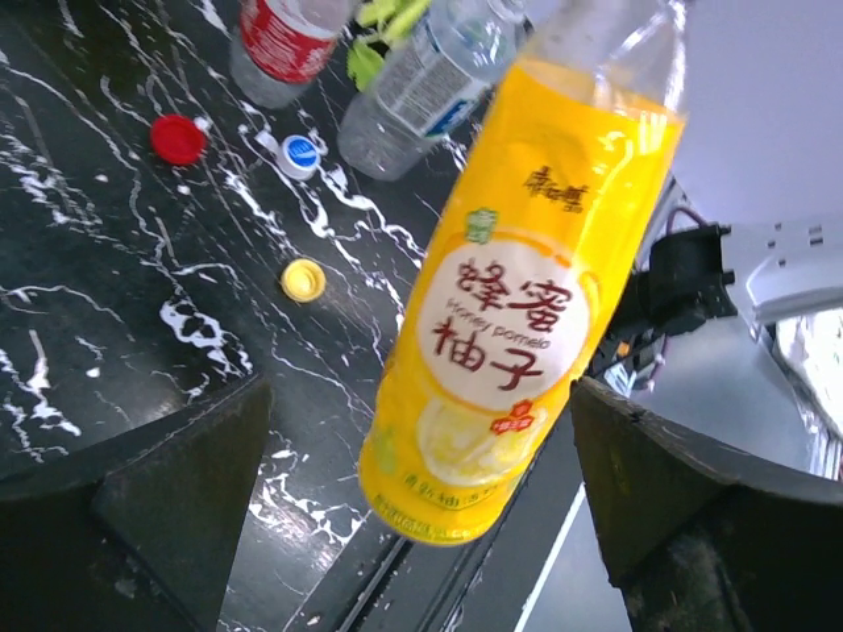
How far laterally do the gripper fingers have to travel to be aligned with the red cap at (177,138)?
17.0 centimeters left
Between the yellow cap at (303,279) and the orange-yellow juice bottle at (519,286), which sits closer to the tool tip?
the orange-yellow juice bottle
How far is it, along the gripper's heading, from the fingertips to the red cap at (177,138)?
24.2 centimeters
